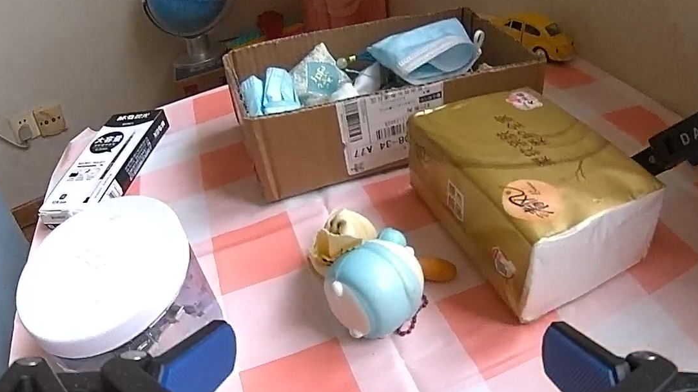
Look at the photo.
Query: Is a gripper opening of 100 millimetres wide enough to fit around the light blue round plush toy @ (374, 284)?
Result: yes
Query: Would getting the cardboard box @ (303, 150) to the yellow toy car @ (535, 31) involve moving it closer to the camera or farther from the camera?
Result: farther
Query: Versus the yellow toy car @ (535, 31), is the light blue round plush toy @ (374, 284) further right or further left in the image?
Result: left
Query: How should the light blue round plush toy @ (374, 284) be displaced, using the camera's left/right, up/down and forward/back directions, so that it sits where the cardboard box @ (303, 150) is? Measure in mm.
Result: left: 50, up: 73 and forward: 93
